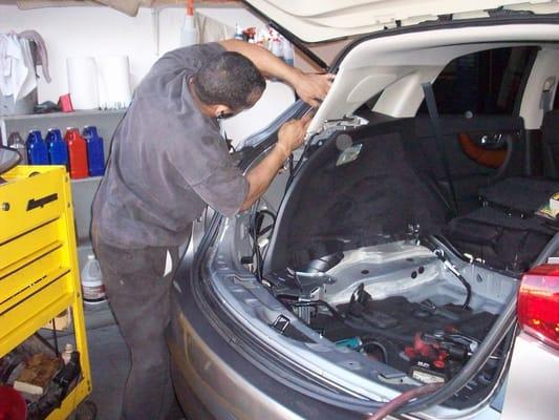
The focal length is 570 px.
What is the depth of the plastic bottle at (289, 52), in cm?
450.8
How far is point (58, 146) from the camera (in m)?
3.881
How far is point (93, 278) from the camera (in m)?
3.784
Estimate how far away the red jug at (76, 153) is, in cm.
394.9
